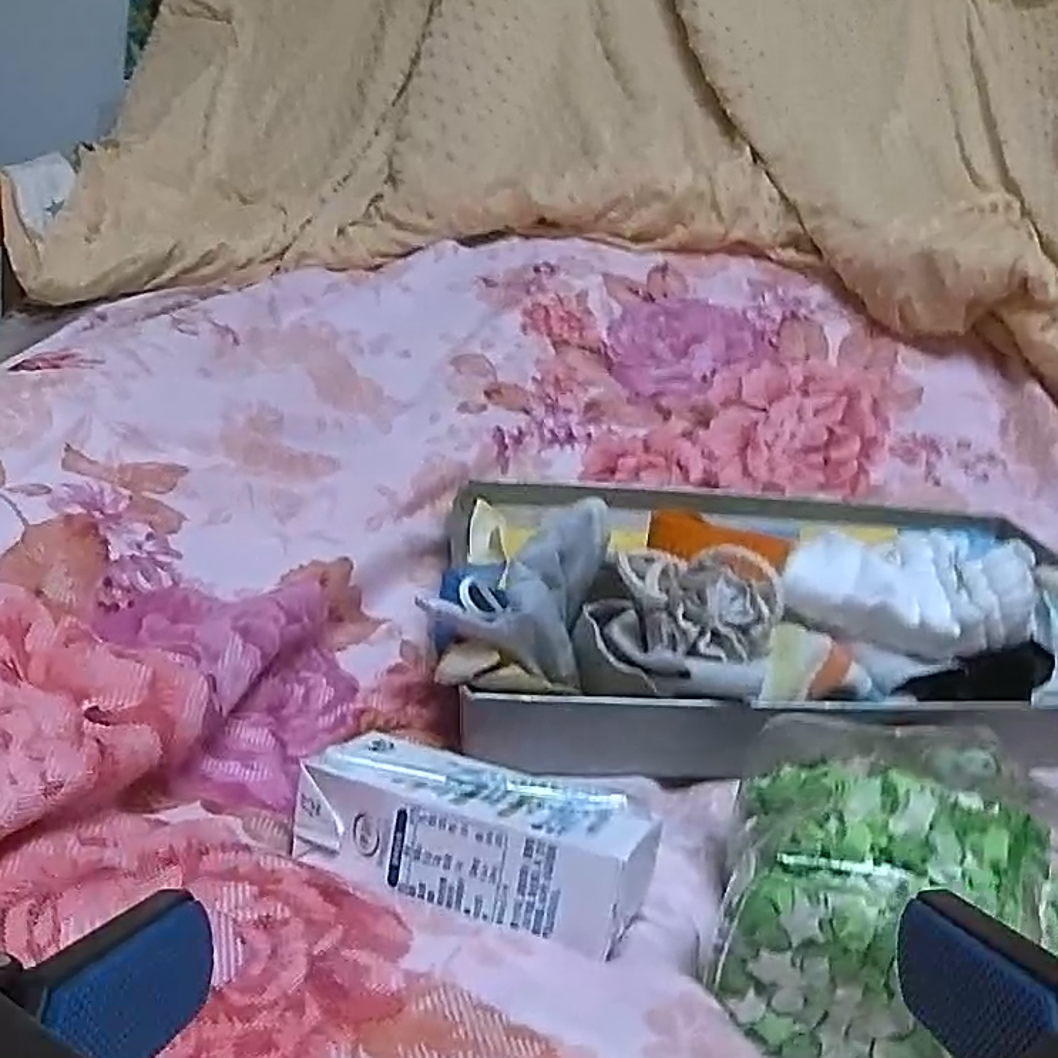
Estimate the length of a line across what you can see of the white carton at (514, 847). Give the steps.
True span: about 11.7 cm
Edges: (299, 784), (648, 887)
Apparent span = sqrt((648 - 299)^2 + (887 - 784)^2) = 364 px
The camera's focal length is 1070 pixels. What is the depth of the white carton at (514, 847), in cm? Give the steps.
Depth = focal length * true span / apparent span = 1070 * 11.7 / 364 = 34.4 cm
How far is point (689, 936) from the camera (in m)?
0.330
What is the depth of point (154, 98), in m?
1.006
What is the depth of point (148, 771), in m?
0.342
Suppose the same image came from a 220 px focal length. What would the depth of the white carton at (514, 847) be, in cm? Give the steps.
Depth = focal length * true span / apparent span = 220 * 11.7 / 364 = 7.1 cm
